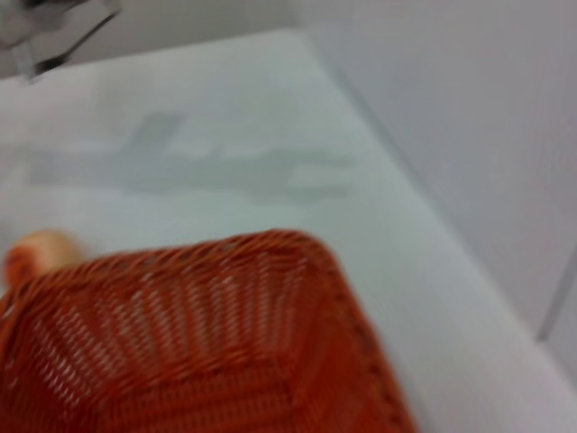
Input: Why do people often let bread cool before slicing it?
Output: Letting it cool allows the inside to set, so it slices cleanly without turning gummy.
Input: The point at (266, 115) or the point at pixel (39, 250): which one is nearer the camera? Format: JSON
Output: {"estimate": "point at pixel (39, 250)"}
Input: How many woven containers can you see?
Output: Just one
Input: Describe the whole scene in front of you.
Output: The view is blurry and looks over a white surface next to a pale wall or panel on the right. A reddish woven container fills the lower left, with a rounded tan and orange-red item just beyond it. A soft grey shadow falls across the surface, and part of something grey and black shows at the top left.
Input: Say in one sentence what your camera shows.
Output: A reddish woven basket sits on a white surface, with a rounded tan and orange-red object partly hidden behind its left side.
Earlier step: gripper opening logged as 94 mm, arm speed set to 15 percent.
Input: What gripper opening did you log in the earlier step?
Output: The gripper opening was logged as 94 mm.
